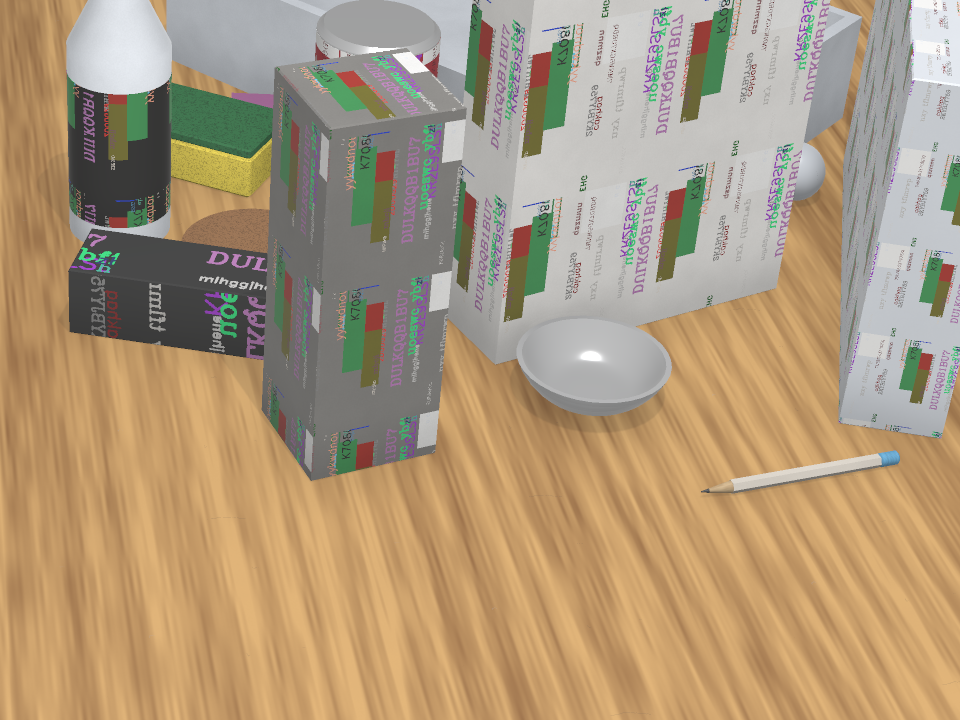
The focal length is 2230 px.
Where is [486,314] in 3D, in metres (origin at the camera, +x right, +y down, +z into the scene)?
(0.004, -0.025, 1.221)

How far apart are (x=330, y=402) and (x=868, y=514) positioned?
0.927 ft

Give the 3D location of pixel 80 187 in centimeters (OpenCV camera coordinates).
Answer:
(-22.9, -9.9, 127.8)

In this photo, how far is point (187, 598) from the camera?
1.042m

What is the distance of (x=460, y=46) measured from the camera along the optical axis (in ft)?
5.081

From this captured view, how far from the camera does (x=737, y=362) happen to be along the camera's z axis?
125.0cm

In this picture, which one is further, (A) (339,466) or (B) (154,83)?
(B) (154,83)

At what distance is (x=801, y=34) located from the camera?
1.218 meters

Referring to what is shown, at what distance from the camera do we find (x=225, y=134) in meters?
1.350

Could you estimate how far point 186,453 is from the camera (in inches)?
44.71

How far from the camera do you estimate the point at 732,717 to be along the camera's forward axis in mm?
1006

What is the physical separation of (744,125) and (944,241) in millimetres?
148

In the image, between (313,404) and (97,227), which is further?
(97,227)

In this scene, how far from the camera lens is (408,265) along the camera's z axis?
3.535ft

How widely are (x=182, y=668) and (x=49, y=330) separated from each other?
0.285 metres

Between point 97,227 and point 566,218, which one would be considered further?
point 97,227

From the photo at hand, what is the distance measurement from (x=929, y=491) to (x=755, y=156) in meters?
0.218

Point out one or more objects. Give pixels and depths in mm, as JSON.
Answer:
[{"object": "bowl", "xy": [593, 364], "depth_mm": 1228}, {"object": "sponge", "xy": [220, 141], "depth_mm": 1343}]
